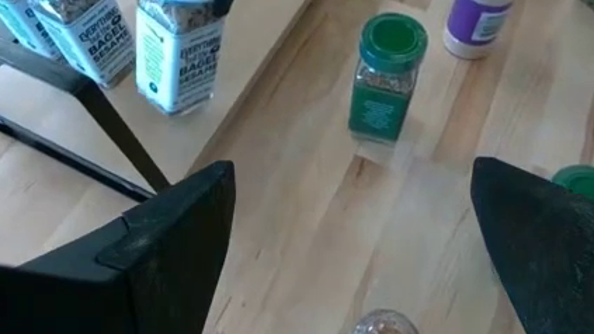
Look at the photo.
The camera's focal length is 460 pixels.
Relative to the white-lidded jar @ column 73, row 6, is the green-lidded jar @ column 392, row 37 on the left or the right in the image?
right
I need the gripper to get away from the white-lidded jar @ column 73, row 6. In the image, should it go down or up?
down
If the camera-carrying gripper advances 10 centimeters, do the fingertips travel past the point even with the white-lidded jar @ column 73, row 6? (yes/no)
no
